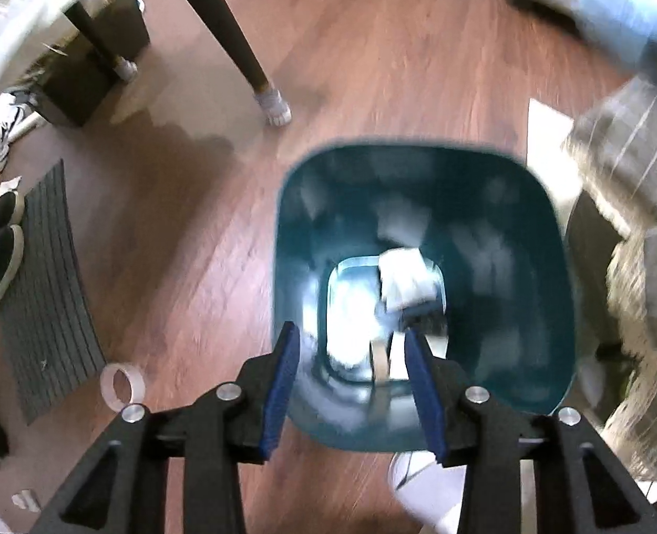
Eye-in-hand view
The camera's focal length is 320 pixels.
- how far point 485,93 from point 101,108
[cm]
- About 98.7 centimeters.
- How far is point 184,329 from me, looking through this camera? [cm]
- About 49.8 centimeters.
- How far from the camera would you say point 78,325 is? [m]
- About 0.505 meters.
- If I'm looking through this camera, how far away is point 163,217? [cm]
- About 55.1 centimeters.
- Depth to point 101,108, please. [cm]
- About 64.7 centimeters.
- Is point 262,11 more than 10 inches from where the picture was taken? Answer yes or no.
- Yes.
